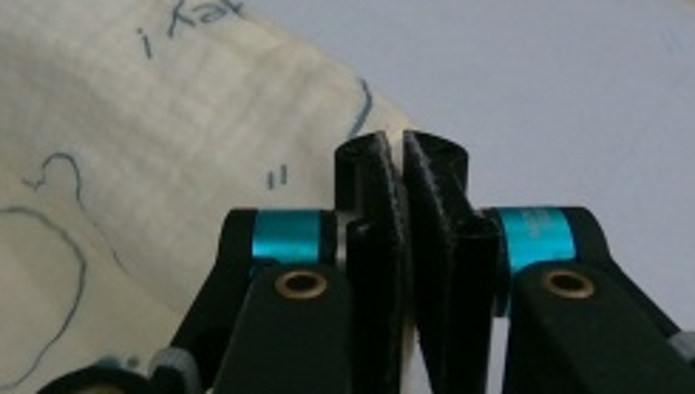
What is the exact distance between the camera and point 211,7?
139 mm

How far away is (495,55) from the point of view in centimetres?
26.7

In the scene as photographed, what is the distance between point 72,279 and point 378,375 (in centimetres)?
13.7

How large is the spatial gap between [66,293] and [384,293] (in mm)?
137

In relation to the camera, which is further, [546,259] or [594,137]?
[594,137]

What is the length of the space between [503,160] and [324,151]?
13.1cm

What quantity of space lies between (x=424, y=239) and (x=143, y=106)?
70 millimetres

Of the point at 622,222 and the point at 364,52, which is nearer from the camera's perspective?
the point at 622,222

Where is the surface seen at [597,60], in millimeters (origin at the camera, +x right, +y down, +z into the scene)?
(108, -60, 268)

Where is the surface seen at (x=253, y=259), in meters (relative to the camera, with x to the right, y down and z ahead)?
(-0.012, 0.008, 0.079)

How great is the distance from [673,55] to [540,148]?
96 millimetres

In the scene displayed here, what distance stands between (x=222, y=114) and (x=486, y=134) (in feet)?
0.47

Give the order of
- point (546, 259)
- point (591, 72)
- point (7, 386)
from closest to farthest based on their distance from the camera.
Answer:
point (546, 259), point (7, 386), point (591, 72)

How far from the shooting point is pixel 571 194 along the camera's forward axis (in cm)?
21.8

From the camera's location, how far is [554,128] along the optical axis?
0.24m

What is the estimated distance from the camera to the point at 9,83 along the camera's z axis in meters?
0.15

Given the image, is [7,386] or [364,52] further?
[364,52]

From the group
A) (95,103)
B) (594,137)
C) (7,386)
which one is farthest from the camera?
(594,137)

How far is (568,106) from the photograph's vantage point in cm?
24.8

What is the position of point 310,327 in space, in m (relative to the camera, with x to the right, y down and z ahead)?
(-0.004, 0.013, 0.062)

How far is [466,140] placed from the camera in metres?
0.23

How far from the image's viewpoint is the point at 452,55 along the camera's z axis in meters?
0.27

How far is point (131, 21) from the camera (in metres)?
0.14
